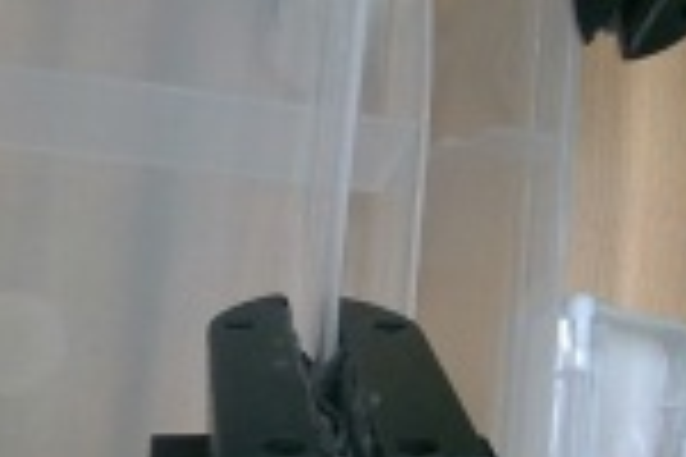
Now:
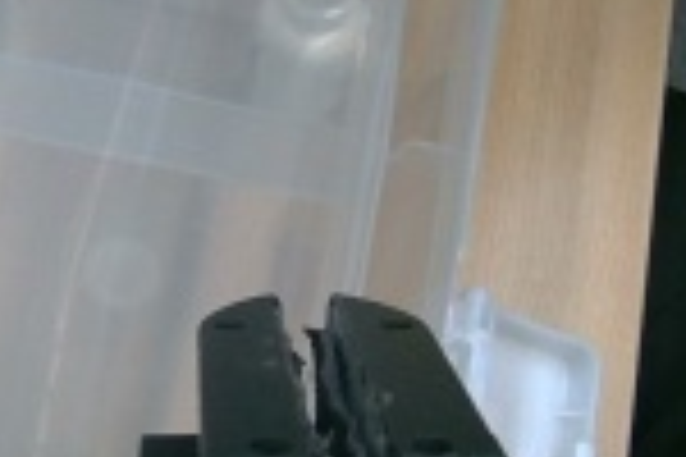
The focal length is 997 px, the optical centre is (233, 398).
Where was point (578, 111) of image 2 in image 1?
hidden
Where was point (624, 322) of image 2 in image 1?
out of view
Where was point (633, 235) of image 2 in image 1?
out of view
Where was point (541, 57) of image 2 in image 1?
out of view
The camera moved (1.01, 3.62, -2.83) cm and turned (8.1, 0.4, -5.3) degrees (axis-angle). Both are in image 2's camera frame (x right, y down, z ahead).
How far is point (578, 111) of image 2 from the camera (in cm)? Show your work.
In image 1: hidden, so can't triangulate
Estimated depth ≈ 33.4 cm
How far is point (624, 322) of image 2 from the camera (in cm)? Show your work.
In image 1: out of view, so can't triangulate
Estimated depth ≈ 31.7 cm
